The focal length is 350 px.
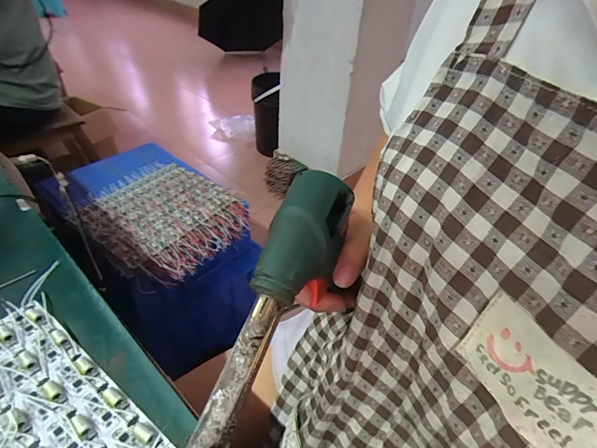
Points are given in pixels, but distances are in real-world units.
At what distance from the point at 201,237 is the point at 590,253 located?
717mm

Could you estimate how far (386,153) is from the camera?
0.715ft

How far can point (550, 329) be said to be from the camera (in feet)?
0.436

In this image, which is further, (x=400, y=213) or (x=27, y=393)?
(x=27, y=393)

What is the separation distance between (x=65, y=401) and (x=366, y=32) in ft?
4.257

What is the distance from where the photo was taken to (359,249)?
0.243m

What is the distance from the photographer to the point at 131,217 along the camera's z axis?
31.01 inches

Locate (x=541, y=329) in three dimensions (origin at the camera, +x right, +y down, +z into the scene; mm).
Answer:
(95, 41, 136)

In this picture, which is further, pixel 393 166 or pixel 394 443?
pixel 394 443

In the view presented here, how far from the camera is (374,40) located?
4.082ft

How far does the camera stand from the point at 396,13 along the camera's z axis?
3.981 feet

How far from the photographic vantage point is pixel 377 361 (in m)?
0.227

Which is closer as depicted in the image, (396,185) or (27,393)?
(396,185)

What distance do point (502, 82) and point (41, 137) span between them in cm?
141.2

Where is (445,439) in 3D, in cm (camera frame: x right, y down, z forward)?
(7.9, 11.6, 18.6)

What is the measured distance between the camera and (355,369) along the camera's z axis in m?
0.234

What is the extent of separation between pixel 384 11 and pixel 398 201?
4.018 feet

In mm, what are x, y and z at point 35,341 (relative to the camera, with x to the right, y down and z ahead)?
(-199, 89, 263)

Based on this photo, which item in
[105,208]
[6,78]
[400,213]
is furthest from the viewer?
[6,78]

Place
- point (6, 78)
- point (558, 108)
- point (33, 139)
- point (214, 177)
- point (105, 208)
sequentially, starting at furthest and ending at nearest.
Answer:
point (214, 177), point (33, 139), point (6, 78), point (105, 208), point (558, 108)

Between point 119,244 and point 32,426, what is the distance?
21.81 inches

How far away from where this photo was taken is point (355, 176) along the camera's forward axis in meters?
1.760

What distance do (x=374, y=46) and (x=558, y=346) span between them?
134.5cm
